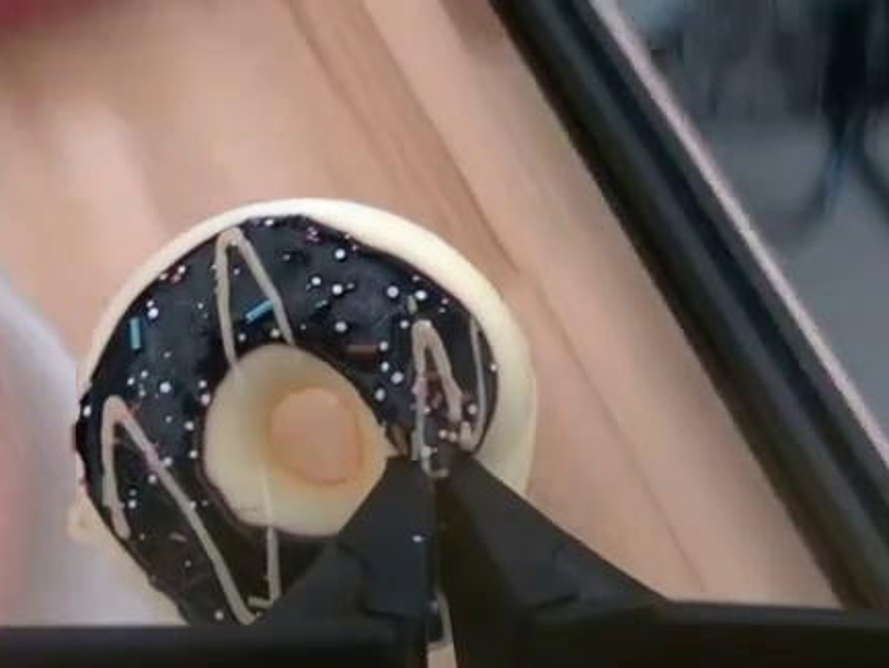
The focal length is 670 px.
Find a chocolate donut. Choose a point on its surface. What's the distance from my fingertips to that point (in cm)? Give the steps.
Where the fingertips would meet: pixel (433, 490), depth: about 10.9 cm
Chocolate donut: pixel (300, 412), depth: about 12.2 cm
Forward = object depth - fingertip depth = 12.2 - 10.9 = 1.3 cm
Right of the fingertips: about -2.3 cm
Down from the fingertips: about -1.2 cm
Straight-line distance = sqrt(forward^2 + right^2 + down^2) = sqrt(1.3^2 + (-2.3)^2 + (-1.2)^2) = 2.9 cm
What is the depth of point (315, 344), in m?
0.114
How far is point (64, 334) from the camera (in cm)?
18.6
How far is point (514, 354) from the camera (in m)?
0.118
